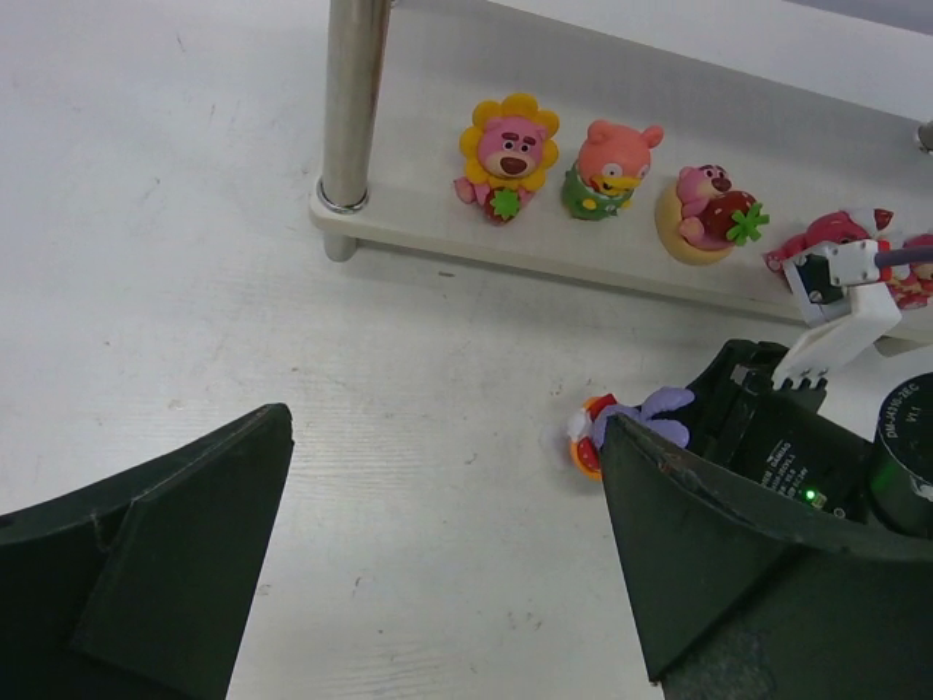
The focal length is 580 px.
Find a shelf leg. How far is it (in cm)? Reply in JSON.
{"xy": [357, 28], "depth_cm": 21.4}
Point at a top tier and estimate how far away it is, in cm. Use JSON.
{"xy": [869, 64], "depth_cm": 58.5}
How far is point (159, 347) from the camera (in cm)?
34.9
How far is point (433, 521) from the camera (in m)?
0.356
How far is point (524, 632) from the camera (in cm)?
34.9
